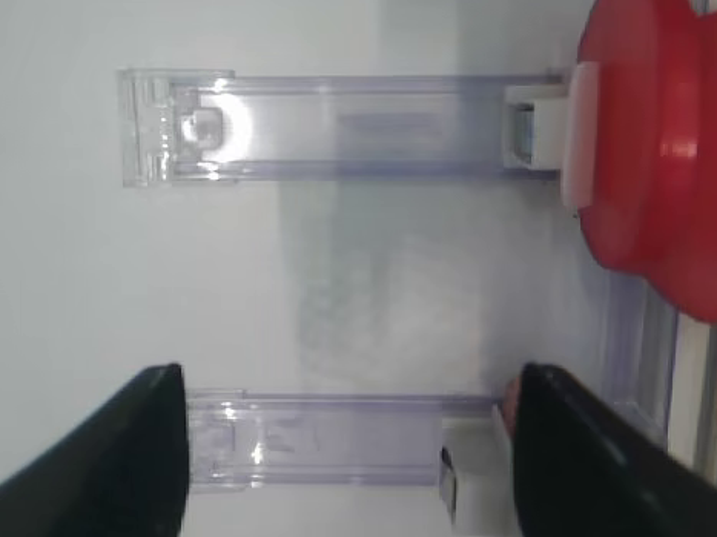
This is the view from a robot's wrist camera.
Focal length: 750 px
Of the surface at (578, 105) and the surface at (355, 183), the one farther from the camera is the surface at (355, 183).
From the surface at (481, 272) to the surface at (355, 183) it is 0.054 m.
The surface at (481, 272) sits 0.265 m from the camera.
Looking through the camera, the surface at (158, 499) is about 0.106 m away.
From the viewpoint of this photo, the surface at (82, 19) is 0.244 m away.
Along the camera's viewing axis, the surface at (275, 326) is 0.272 m out.
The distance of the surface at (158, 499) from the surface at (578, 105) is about 0.153 m.
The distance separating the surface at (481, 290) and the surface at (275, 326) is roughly 0.074 m.
